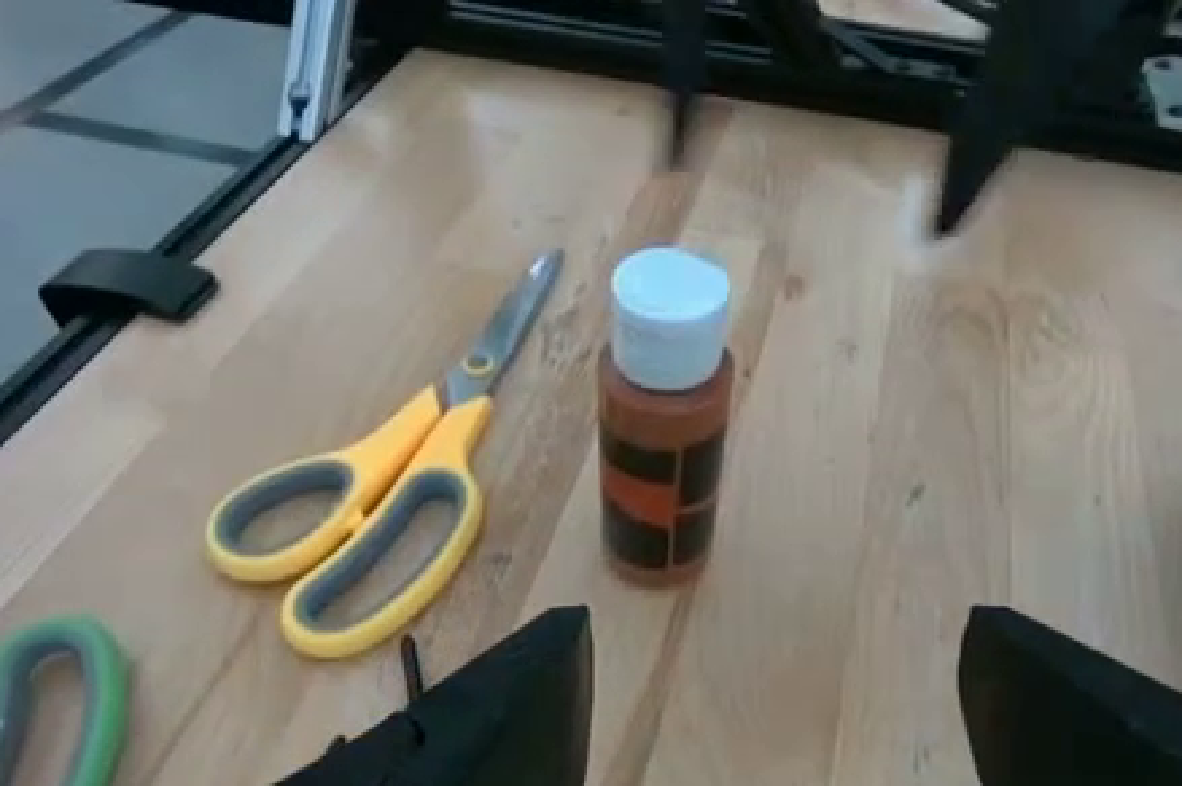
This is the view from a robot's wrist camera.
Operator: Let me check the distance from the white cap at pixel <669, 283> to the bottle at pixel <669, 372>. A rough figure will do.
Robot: ~2 centimetres
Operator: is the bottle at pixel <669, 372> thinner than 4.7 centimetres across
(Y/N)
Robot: Y
